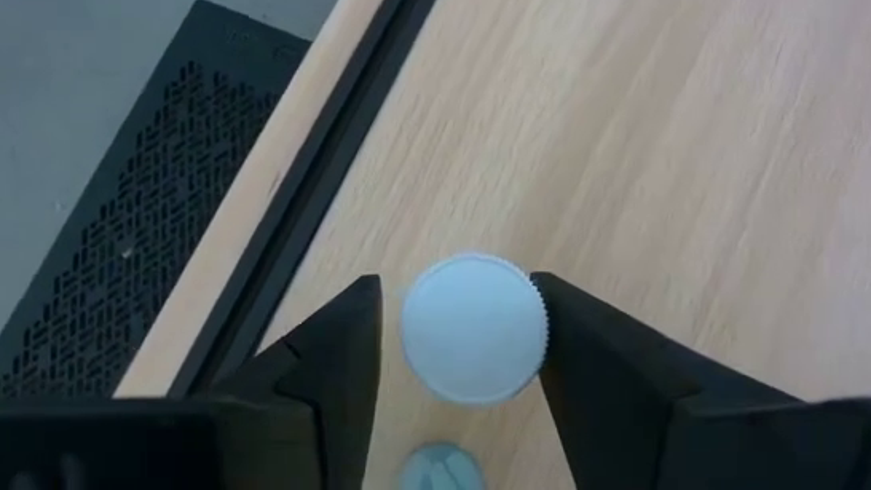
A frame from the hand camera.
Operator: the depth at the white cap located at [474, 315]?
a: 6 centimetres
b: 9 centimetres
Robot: b: 9 centimetres
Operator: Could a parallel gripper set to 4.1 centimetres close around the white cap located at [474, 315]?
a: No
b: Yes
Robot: b: Yes
